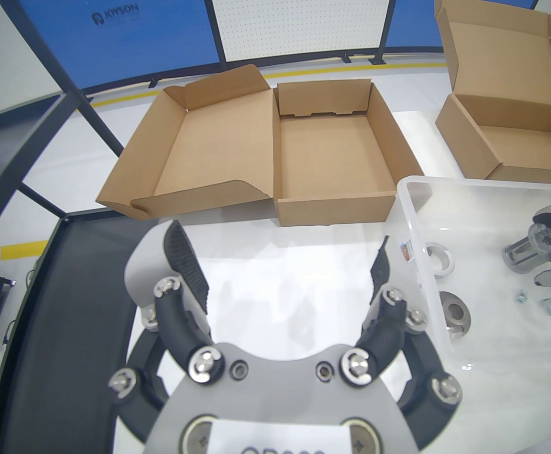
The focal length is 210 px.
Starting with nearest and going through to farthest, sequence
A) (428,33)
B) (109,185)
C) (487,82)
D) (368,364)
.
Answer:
(368,364) < (109,185) < (487,82) < (428,33)

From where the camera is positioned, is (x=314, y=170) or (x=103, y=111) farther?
(x=103, y=111)

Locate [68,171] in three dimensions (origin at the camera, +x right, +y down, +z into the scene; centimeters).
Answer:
(-115.0, -31.8, 108.6)

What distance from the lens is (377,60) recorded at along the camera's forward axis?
142.4 centimetres

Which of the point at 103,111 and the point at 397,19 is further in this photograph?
the point at 103,111

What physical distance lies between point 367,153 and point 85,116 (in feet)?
1.768

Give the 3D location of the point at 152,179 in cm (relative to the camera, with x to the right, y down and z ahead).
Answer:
(-20.4, -8.2, 34.3)

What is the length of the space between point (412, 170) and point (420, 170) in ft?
0.056

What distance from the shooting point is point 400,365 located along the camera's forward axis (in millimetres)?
223

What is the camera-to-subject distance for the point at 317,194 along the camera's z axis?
0.357 metres

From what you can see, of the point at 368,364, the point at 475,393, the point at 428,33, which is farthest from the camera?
the point at 428,33

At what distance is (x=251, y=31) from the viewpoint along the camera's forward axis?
1.224 m

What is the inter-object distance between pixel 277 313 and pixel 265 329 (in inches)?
0.98

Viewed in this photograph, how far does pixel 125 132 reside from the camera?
1290mm

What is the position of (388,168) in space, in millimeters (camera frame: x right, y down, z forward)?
(214, -110, 375)

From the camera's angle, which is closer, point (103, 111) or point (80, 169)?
point (80, 169)

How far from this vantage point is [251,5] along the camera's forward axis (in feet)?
3.621

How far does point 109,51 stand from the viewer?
1.254 metres

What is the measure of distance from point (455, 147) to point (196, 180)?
19.14 inches

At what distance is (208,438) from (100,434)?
526 millimetres

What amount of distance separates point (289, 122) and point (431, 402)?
50.5cm

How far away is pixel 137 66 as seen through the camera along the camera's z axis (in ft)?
4.563

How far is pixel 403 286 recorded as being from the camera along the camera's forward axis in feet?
0.295
